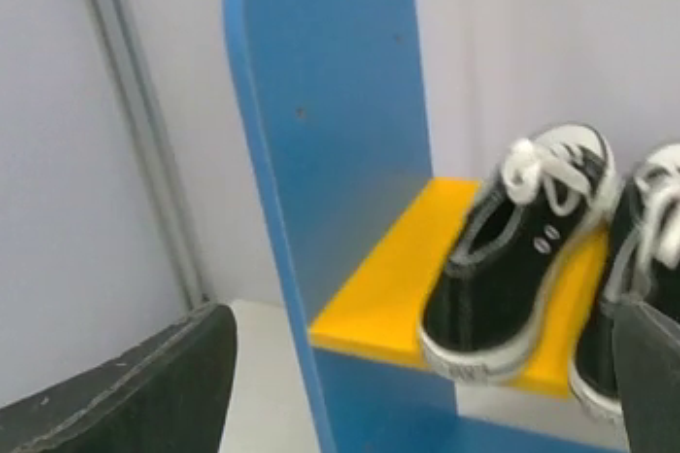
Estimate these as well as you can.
Which border of the frame, left or right, lies nearest the outer black shoe seen at <552, 189>?
=> Right.
If a rail moved the gripper sideways until it reached the outer black shoe seen at <552, 189>, would it carry the gripper left or right in the camera image?
=> Right.
